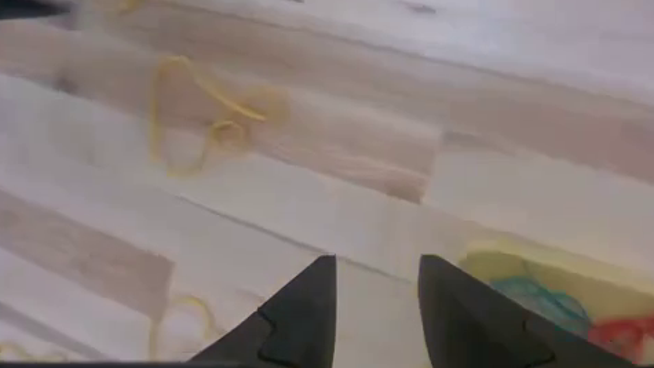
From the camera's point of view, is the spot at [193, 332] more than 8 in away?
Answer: yes
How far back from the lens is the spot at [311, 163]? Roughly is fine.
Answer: I'd say 11 in.
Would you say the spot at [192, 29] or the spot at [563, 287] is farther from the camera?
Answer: It would be the spot at [192, 29].
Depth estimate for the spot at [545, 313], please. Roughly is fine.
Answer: Estimated at 9 in.
